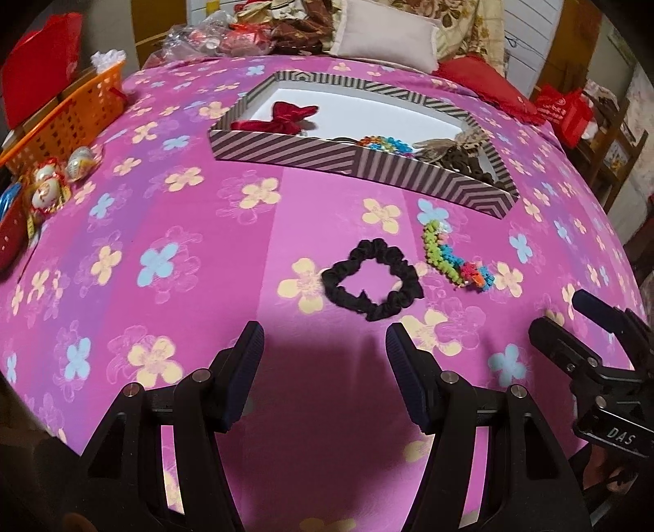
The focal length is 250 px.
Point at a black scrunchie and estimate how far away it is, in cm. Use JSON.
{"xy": [378, 250], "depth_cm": 18.3}
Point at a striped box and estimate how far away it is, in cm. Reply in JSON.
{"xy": [269, 148], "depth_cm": 21.4}
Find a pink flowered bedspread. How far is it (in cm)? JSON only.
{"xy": [175, 246], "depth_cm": 17.6}
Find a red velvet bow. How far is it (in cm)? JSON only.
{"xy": [285, 113], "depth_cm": 24.9}
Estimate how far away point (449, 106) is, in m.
0.313
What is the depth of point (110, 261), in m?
0.162
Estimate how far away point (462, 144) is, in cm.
24.4
